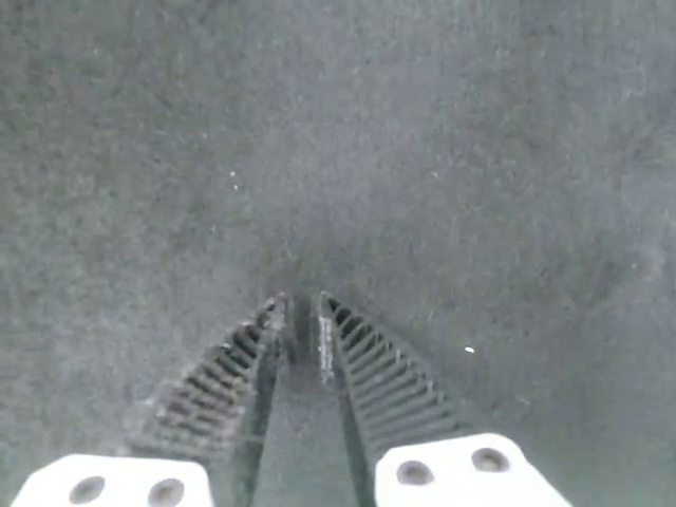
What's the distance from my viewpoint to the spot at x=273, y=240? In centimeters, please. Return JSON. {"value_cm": 12.9}
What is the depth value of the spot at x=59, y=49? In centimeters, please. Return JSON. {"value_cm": 11.3}
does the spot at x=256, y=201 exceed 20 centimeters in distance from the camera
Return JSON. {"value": false}
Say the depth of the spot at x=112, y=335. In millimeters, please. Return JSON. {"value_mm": 126}
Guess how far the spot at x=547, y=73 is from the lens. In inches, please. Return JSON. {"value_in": 5.2}
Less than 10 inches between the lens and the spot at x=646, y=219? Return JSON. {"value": true}
